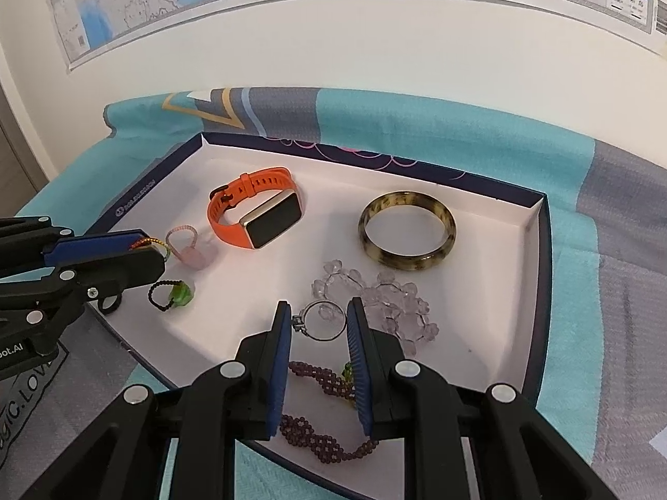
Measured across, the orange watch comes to 62 millimeters.
